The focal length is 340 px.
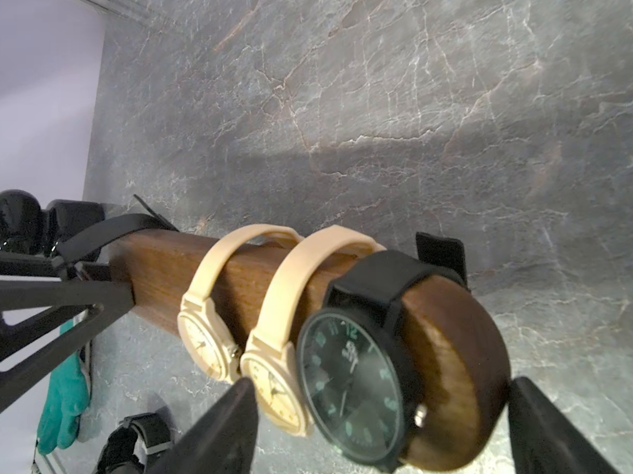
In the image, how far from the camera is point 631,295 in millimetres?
113

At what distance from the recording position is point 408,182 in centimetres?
18.7

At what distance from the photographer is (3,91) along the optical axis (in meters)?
0.62

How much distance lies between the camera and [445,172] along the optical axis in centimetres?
17.0

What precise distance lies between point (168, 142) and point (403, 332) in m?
0.41

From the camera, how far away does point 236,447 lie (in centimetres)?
9.3

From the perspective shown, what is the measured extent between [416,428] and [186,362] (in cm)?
31.4

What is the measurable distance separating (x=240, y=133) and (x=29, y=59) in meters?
0.54

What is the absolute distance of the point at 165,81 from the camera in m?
0.44

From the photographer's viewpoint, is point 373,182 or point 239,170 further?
point 239,170

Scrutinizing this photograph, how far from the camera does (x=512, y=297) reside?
0.475 ft

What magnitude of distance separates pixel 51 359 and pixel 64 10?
0.69m

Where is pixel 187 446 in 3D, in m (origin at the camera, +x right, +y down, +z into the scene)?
(-0.026, 0.040, 0.082)

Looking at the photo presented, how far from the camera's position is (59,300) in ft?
0.67

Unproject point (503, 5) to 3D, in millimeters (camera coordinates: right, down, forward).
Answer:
(93, -108, 149)

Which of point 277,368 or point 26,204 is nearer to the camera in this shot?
point 277,368

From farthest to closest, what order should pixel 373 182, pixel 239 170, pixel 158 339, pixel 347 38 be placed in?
1. pixel 158 339
2. pixel 239 170
3. pixel 347 38
4. pixel 373 182

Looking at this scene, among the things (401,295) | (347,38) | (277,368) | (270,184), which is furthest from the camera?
(270,184)

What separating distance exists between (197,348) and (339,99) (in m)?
0.16

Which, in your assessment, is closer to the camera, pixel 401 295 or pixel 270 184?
pixel 401 295

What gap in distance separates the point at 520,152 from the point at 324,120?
0.447 ft

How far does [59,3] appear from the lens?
25.51 inches

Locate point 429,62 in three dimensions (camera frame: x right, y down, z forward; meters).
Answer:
(0.064, -0.092, 0.179)
